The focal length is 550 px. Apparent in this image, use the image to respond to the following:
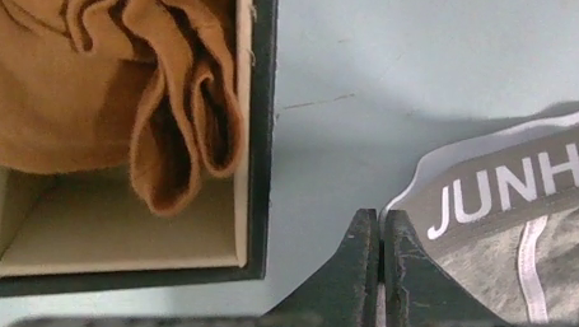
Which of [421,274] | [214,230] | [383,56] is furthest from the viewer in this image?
[383,56]

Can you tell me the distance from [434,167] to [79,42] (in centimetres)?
13.2

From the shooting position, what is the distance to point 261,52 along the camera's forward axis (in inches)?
4.86

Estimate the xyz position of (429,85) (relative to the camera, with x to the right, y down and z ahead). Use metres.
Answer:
(0.049, -0.027, 0.188)

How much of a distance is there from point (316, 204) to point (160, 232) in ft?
0.237

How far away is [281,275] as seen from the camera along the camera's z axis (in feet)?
0.705

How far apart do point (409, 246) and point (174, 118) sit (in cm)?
5.5

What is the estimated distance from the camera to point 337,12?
173mm

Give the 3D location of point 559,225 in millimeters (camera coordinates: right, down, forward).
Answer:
(114, 27, 216)

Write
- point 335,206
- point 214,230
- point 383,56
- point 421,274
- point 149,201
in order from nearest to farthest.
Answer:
point 421,274
point 149,201
point 214,230
point 383,56
point 335,206

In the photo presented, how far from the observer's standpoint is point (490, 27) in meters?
0.181

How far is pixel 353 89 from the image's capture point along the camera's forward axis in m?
0.185

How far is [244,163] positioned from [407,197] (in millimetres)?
96

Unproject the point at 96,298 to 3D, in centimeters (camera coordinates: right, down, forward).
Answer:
(-6.7, 4.7, 20.9)

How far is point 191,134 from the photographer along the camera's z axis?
0.119 metres

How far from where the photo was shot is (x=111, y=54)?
11.6 cm

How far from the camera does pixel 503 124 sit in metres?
0.197

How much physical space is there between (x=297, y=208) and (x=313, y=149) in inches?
0.94

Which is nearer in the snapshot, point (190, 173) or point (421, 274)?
point (421, 274)

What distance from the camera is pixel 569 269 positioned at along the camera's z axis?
8.88 inches

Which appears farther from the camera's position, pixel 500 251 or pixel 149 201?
pixel 500 251

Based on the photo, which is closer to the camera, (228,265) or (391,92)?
(228,265)
